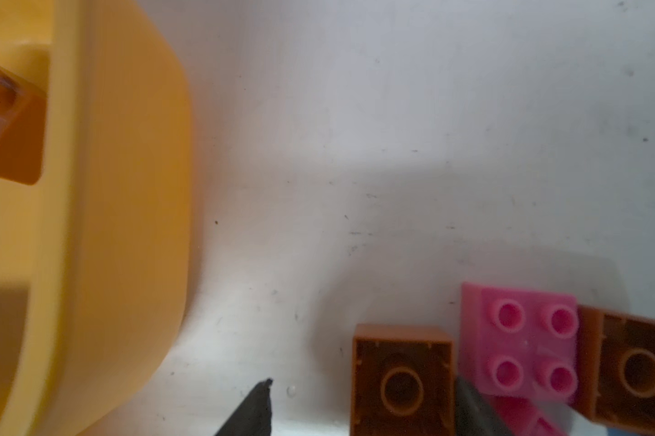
Quick check: fingertips to the pink lego located at x=520, y=341, along the approach axis, how far?
A. 44 mm
B. 22 mm
C. 11 mm
C
Relative to the hand, does the upturned brown lego located at x=401, y=388 fall on the left or right?
A. right
B. left
A
gripper to the pink lego located at x=520, y=341: go left or go right?
A. right
B. left
A
For alignment with the pink lego located at x=520, y=341, how much vertical motion in the tool frame does the gripper need?
Up 11 mm.
